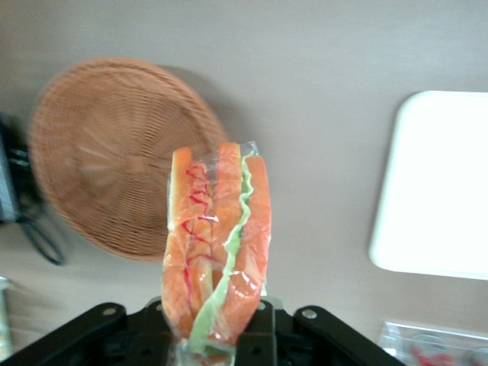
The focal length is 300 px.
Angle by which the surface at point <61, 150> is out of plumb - 33 degrees
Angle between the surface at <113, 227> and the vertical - 35 degrees
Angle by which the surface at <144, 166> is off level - 3 degrees
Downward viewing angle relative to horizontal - 68 degrees
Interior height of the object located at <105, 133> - 46 mm
